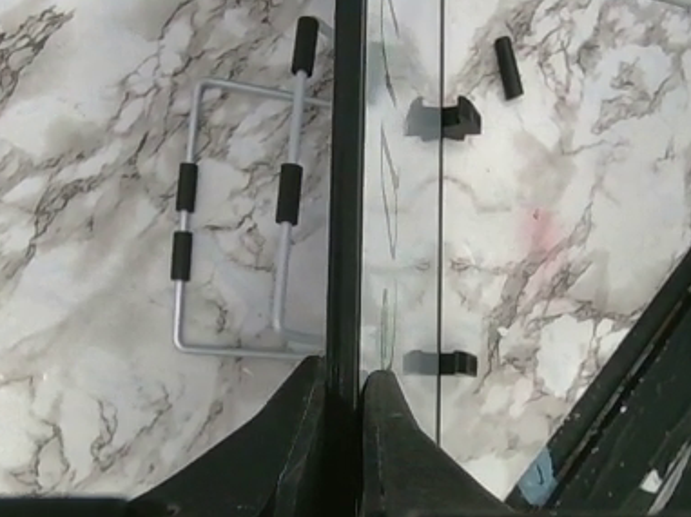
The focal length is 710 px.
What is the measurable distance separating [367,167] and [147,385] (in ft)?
0.91

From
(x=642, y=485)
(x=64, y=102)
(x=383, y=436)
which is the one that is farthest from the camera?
(x=642, y=485)

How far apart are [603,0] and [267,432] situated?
508mm

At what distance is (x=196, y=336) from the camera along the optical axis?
38.5 centimetres

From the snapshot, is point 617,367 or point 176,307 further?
point 617,367

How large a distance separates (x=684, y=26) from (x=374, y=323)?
0.51 metres

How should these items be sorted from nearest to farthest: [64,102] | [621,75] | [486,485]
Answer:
1. [64,102]
2. [486,485]
3. [621,75]

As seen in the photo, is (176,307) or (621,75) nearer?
(176,307)

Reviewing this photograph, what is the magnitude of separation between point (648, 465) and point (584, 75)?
27.6 cm

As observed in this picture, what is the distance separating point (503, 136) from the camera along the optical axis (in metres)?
0.47

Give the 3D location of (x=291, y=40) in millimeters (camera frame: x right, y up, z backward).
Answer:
(-32, 129, -431)

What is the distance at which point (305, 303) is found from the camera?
1.340ft

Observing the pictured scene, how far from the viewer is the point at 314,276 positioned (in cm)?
41.2

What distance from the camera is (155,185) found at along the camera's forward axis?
0.39 m

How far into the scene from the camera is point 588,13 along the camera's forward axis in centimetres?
51.2

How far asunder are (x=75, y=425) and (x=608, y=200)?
37.0 cm

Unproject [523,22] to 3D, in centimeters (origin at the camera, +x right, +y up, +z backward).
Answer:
(12.2, 16.2, -49.1)

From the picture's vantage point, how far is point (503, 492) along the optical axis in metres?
0.43

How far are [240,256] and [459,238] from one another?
140 mm

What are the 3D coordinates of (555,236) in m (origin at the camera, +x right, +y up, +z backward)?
(0.142, 0.014, -0.474)

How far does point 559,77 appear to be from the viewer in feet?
1.62

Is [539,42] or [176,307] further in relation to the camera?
[539,42]

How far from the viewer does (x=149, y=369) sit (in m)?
0.37
